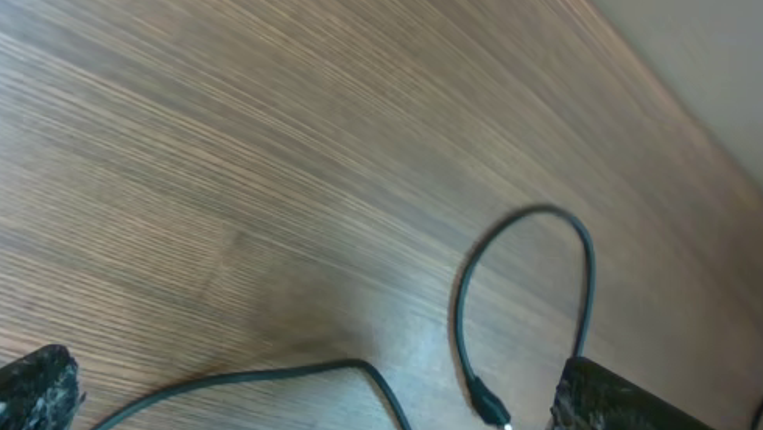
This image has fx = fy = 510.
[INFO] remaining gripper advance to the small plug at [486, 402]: 20.5 cm
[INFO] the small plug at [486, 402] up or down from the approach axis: Down
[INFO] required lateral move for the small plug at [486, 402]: Right
